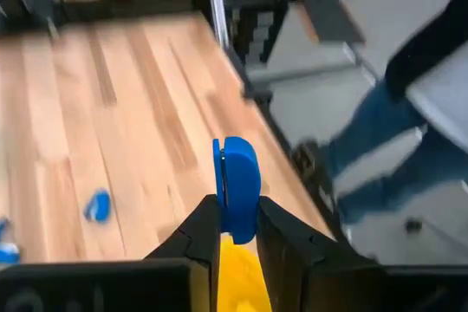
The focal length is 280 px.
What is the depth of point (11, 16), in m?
0.49
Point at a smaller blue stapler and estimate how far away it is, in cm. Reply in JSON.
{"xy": [236, 164], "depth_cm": 9.5}
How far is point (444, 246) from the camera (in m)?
1.35
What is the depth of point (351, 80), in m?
1.92
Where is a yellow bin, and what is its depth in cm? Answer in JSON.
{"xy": [242, 286], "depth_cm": 34.7}
